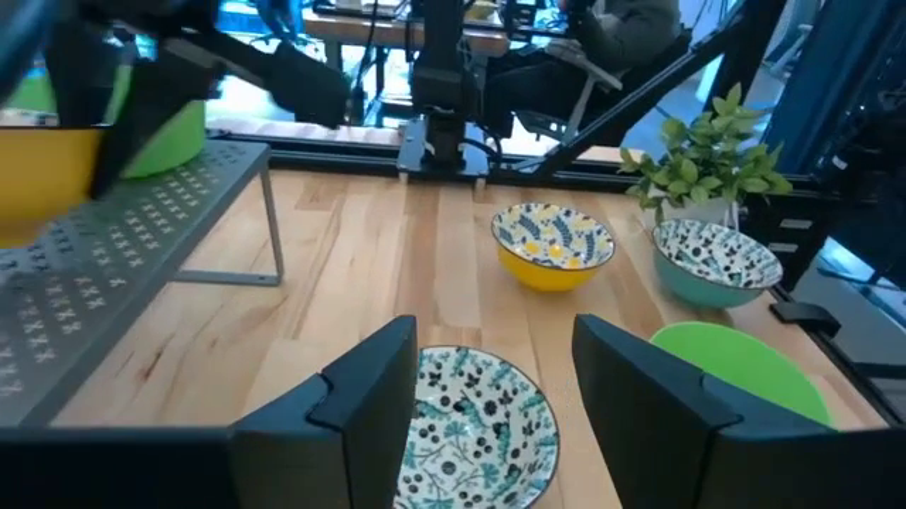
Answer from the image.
Given the location of the blue-and-white patterned mini bowl near (715, 266), the move that brings the plant near (705, 170) there in camera terms is 8 mm to the right, 103 mm down and 5 mm back.
For the green bowl near (728, 354) versus the plant in the camera frame, the vertical direction is down.
Horizontal centring requires the green bowl near (728, 354) to move toward the left.
